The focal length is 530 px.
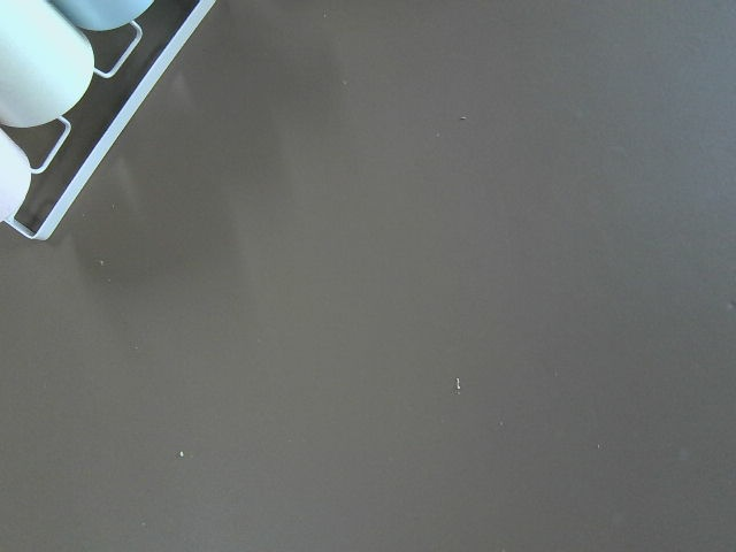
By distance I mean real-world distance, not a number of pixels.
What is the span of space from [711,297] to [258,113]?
352 mm

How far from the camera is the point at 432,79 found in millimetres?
391

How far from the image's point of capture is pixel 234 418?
39.0cm

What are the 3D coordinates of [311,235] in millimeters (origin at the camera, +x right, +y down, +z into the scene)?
(-42, -32, 392)

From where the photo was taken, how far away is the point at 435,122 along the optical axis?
15.36 inches

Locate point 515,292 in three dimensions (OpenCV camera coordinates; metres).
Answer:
(0.106, 0.010, 0.384)

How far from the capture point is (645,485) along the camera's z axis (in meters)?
0.376

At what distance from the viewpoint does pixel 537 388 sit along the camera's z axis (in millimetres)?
381

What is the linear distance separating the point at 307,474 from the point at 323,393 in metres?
0.059

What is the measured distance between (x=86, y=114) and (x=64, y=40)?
0.359ft

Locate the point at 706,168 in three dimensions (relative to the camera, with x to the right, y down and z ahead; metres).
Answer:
(0.241, -0.079, 0.381)

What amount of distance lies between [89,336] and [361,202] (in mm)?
225

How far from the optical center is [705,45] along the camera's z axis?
0.383 m

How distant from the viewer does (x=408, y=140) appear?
15.37 inches

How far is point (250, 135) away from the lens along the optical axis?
1.297 ft

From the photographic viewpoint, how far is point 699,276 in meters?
0.379

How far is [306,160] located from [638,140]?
0.240m

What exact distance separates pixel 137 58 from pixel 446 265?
277 mm
